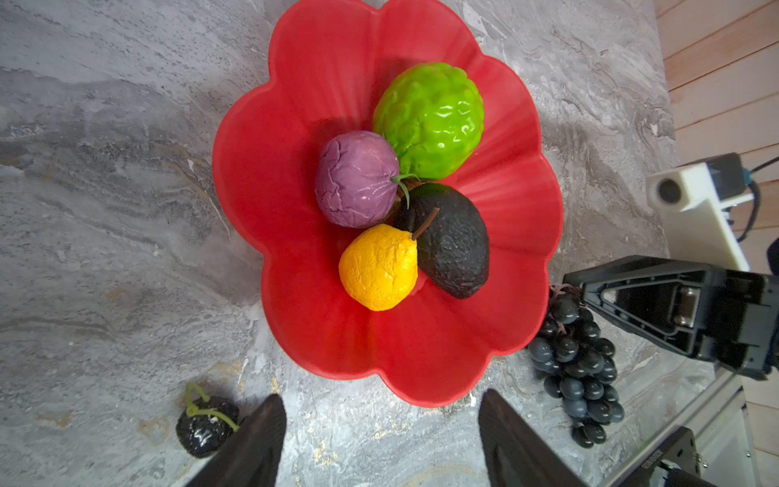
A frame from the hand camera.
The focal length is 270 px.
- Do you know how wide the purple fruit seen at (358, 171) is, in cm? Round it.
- 5 cm
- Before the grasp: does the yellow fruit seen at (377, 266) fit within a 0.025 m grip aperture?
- No
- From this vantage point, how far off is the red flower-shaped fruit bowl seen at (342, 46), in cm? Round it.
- 18 cm
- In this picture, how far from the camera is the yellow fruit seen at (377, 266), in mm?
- 165 mm
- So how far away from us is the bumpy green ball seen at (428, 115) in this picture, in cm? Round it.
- 17 cm
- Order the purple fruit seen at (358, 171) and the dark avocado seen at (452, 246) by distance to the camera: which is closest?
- The purple fruit
